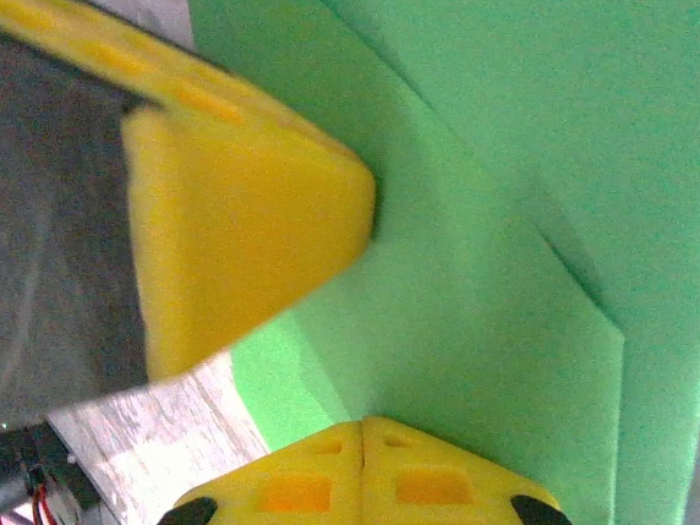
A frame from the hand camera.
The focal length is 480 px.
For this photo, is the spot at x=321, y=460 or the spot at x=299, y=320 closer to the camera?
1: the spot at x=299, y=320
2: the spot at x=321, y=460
2
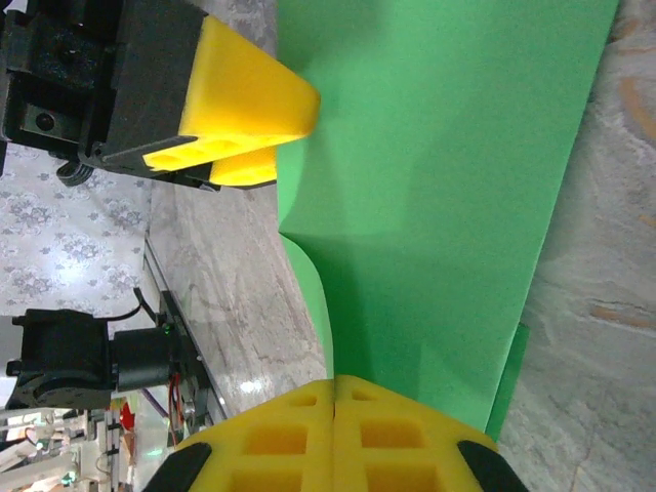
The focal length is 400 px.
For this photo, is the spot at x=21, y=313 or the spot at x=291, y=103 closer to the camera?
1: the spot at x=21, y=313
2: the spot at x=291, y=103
2
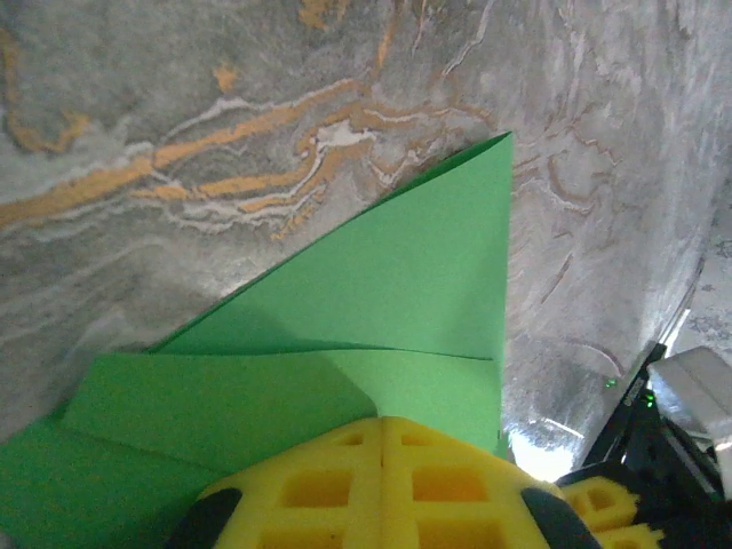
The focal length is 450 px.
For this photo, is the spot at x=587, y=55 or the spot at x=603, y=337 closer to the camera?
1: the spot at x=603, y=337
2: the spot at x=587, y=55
2
